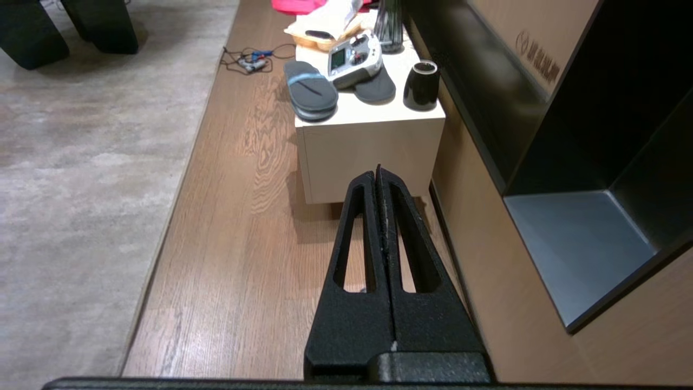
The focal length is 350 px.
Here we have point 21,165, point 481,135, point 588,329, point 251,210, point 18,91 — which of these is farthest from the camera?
point 18,91

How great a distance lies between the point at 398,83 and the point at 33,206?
1.292 metres

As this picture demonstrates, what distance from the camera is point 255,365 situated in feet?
2.813

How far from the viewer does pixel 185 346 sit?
2.914ft

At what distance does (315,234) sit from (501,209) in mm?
587

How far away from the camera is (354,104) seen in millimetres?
911

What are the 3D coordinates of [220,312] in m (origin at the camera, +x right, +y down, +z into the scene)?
(-0.349, 0.329, 0.951)

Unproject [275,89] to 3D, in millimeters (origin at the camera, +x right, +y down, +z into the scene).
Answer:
(-350, -489, 1683)

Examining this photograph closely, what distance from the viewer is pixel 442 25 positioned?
1010 millimetres

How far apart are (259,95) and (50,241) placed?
3.216ft

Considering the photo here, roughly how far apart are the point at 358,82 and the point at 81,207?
1037 mm

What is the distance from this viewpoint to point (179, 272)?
3.394 ft

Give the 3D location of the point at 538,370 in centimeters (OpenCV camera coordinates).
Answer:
(34.0, 32.1, 62.0)

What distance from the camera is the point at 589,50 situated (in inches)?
21.59

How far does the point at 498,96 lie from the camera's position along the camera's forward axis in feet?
2.513

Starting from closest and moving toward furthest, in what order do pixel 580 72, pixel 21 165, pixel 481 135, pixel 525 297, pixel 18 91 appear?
1. pixel 580 72
2. pixel 525 297
3. pixel 481 135
4. pixel 21 165
5. pixel 18 91

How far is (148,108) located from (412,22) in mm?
1202

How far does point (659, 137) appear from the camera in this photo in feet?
2.081

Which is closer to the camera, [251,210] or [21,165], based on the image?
[251,210]

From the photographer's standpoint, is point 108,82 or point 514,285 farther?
point 108,82

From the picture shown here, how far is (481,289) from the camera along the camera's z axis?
2.795ft

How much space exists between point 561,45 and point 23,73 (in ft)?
7.707
